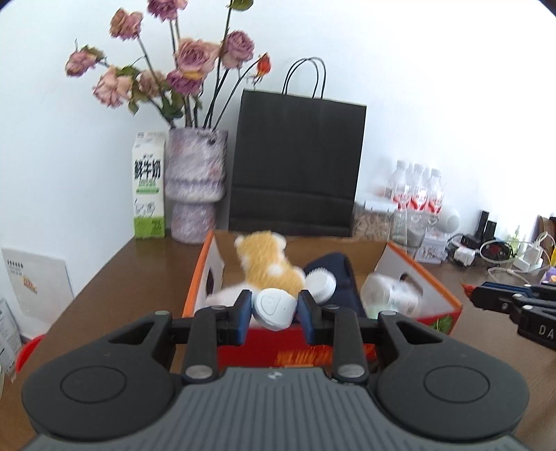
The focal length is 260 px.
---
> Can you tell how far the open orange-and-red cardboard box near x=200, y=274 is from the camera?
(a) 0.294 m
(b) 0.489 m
(a) 0.294 m
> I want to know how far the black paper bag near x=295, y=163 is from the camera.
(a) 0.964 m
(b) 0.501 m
(b) 0.501 m
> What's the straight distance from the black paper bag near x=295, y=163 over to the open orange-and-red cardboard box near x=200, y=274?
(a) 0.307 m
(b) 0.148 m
(a) 0.307 m
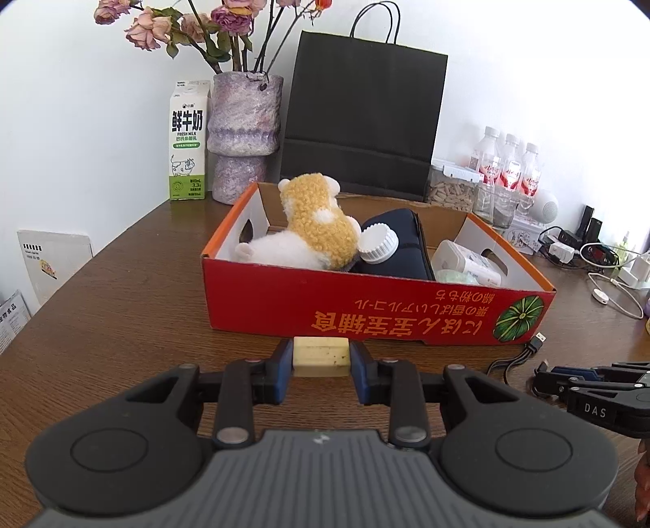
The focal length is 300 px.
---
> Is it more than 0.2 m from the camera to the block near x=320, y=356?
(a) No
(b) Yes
(a) No
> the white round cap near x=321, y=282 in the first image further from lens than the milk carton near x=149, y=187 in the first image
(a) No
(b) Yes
(a) No
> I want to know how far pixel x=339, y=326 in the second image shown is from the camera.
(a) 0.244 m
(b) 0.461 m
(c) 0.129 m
(a) 0.244 m
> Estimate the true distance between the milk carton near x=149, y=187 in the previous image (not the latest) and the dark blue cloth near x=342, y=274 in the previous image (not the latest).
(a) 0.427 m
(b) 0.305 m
(a) 0.427 m
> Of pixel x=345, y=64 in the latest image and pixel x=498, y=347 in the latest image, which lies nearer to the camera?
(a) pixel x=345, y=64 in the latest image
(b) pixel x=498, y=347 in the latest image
(b) pixel x=498, y=347 in the latest image
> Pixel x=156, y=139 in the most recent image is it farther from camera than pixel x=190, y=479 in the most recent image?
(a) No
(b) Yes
(b) Yes
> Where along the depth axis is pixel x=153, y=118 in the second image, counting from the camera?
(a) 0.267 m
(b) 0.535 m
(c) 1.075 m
(b) 0.535 m
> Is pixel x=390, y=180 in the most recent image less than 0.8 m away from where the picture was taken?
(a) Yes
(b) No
(a) Yes
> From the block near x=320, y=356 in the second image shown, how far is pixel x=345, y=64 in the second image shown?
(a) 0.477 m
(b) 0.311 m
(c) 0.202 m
(a) 0.477 m
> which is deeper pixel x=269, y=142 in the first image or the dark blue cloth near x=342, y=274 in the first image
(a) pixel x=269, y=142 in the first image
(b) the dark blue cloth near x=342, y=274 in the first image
(a) pixel x=269, y=142 in the first image
